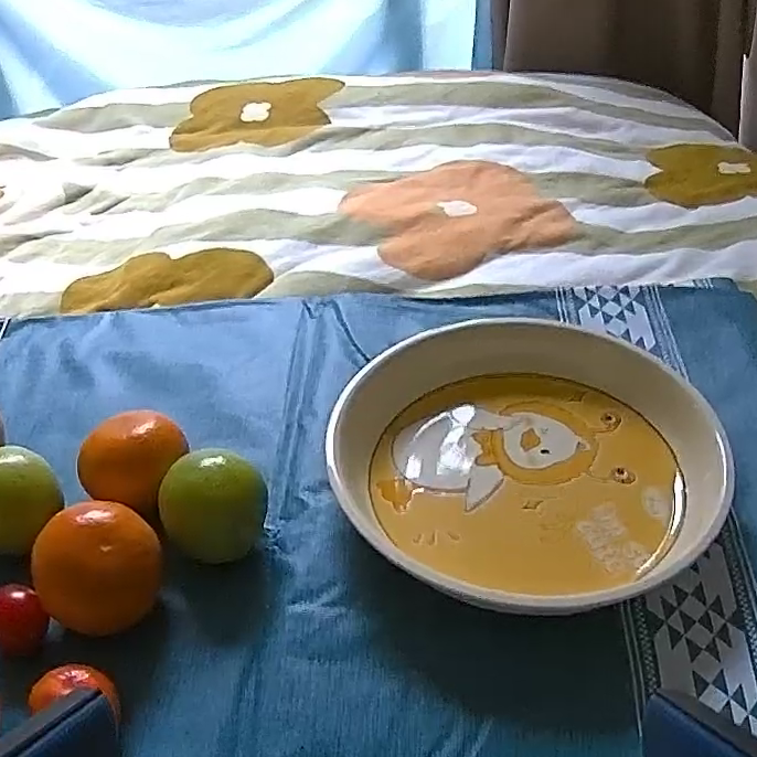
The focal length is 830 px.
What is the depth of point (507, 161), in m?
1.085
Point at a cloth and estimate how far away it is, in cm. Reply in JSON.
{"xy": [347, 742], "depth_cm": 33.0}
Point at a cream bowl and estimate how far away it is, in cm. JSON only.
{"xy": [500, 343], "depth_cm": 46.8}
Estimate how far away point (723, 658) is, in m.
0.346
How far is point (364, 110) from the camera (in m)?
1.210
